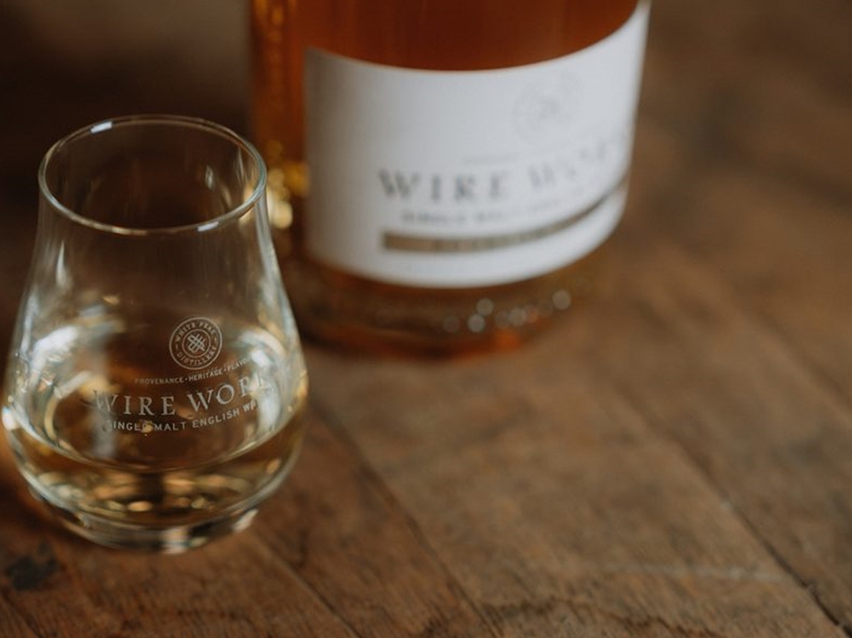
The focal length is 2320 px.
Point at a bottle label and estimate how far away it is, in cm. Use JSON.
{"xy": [470, 162], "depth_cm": 56.3}
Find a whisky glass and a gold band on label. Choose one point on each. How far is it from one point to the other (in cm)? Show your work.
Whisky glass: at (153, 338), depth ≈ 52.8 cm
Gold band on label: at (491, 240), depth ≈ 57.8 cm
Offset in the image plane ≈ 8.3 cm
Depth offset = 57.8 - 52.8 = 5.0 cm
Straight-line distance = sqrt(offset in the image plane^2 + depth offset^2) = sqrt(8.3^2 + 5.0^2) = 9.7 cm
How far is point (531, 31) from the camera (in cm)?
56.4
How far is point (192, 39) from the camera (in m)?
0.725
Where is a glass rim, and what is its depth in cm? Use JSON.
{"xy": [153, 120], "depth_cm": 52.8}
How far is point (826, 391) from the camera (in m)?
0.597
